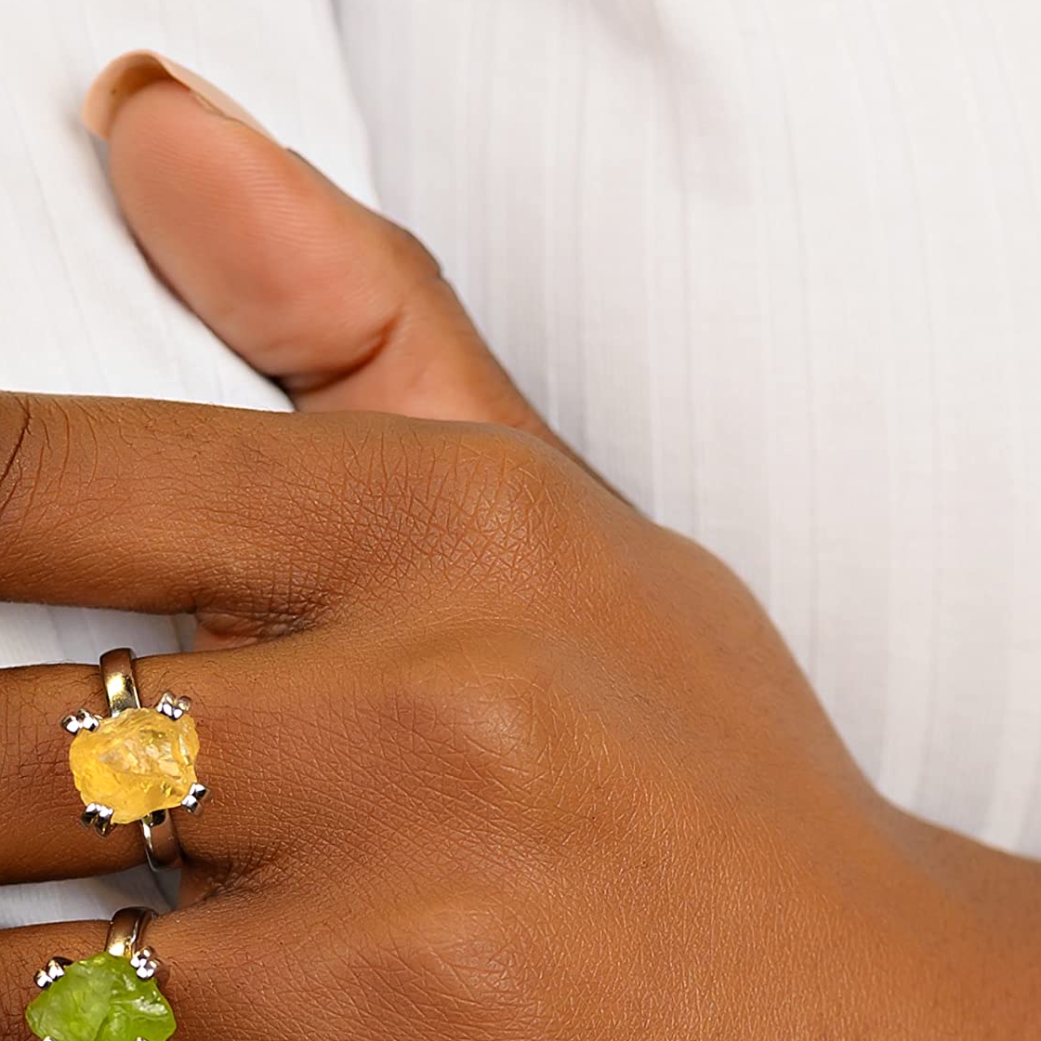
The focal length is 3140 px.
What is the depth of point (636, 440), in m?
0.324
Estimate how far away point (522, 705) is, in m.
0.277
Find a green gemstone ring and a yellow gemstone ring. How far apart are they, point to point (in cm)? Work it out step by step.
Green gemstone ring: at (110, 1012), depth ~ 27.0 cm
Yellow gemstone ring: at (136, 760), depth ~ 27.1 cm
Difference across the image ~ 2.2 cm
Depth difference = 27.1 - 27.0 = 0.1 cm
Straight-line distance = sqrt(difference across the image**2 + depth difference**2) = sqrt(2.2**2 + 0.1**2) = 2.2 cm
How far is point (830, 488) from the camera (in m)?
0.320
